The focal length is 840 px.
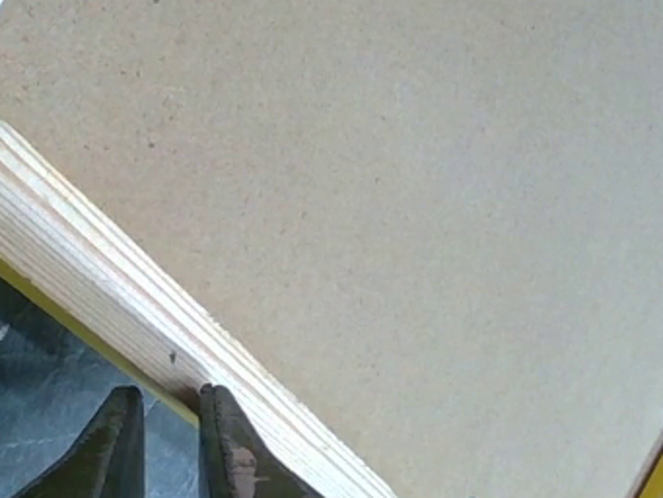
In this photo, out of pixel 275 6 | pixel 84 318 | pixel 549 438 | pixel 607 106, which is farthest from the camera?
pixel 549 438

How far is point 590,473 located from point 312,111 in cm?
20.4

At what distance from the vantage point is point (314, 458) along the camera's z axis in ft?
0.583

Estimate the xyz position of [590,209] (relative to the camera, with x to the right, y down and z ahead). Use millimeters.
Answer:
(73, -11, 263)

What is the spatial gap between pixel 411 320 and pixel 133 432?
107 mm

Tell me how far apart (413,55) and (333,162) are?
0.030m

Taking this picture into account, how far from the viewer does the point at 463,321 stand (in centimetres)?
22.8

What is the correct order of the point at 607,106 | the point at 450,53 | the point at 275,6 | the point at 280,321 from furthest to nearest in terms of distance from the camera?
the point at 607,106 > the point at 450,53 > the point at 280,321 > the point at 275,6

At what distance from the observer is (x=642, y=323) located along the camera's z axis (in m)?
0.312

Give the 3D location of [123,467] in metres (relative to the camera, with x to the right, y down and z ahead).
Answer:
(-0.026, 0.027, 0.101)

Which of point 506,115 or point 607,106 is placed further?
point 607,106

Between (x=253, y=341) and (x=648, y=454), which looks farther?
(x=648, y=454)

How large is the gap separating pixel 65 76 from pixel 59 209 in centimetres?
2.2

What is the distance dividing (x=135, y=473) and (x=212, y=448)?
0.036 ft

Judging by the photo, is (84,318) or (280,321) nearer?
(84,318)

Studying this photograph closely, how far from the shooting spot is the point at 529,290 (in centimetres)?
24.9

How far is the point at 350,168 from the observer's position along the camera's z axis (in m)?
0.181

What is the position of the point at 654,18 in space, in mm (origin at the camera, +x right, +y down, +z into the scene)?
(89, -65, 261)

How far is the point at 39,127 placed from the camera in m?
0.124

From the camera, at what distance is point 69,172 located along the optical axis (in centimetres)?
13.0

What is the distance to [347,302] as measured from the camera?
0.190 metres

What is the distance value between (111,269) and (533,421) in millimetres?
181

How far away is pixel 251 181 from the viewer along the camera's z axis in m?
0.160
